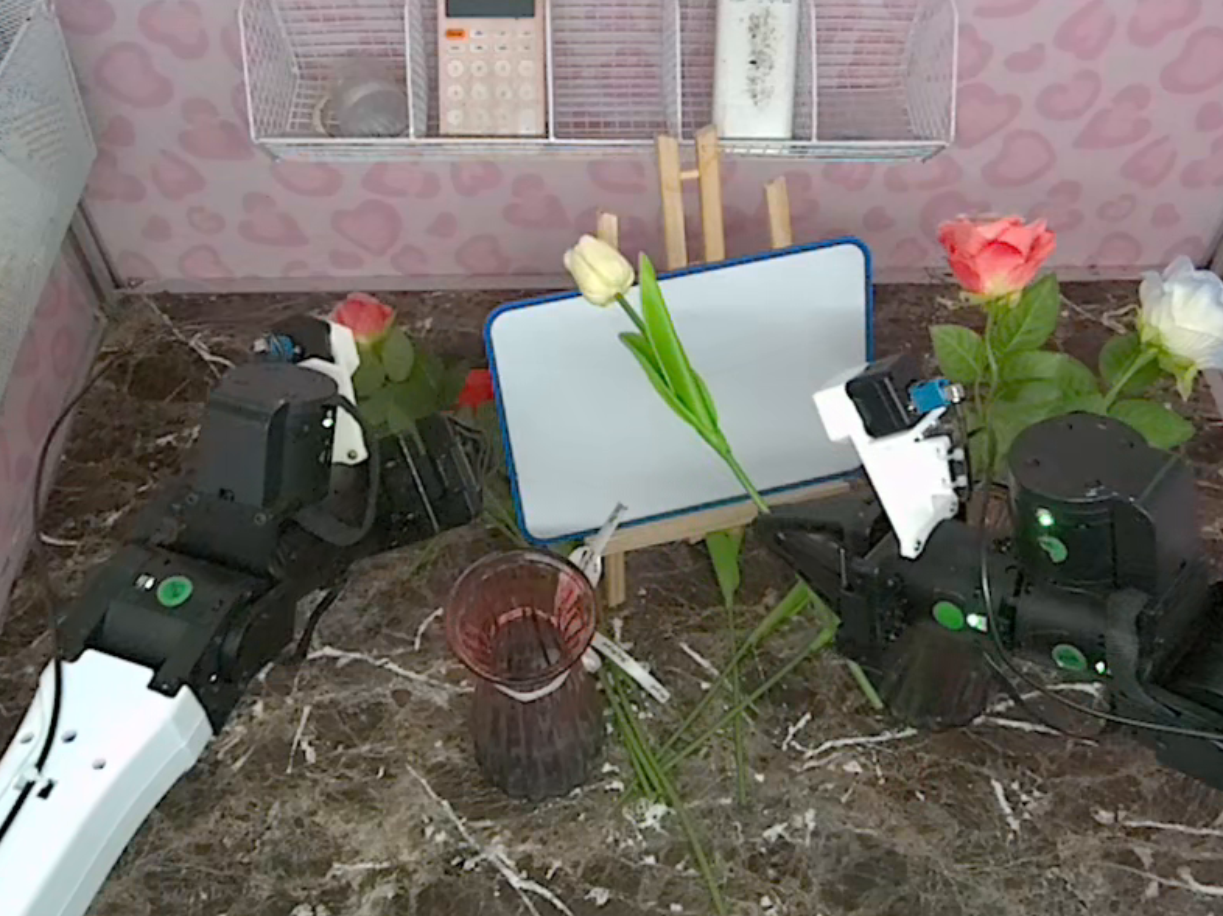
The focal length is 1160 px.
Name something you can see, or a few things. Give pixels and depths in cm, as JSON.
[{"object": "pink calculator", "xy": [492, 41], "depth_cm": 95.6}, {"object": "white remote control", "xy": [756, 14], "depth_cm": 93.9}]
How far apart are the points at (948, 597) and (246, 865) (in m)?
0.583
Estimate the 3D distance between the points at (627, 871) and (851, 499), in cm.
40.0
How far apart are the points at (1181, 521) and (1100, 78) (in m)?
0.744
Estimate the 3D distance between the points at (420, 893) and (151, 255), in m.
0.741
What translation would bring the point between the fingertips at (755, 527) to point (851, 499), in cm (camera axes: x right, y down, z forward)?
4.5, -2.0, -4.3
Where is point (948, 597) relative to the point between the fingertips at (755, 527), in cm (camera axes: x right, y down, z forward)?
7.9, 2.1, -9.5
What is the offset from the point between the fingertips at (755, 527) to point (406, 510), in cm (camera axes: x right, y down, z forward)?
-19.8, -0.7, 1.8
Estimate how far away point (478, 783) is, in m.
0.887
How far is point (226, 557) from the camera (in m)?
0.563
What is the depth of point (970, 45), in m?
1.061
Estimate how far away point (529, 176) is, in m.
1.178
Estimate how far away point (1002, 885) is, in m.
0.842
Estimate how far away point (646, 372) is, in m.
0.680
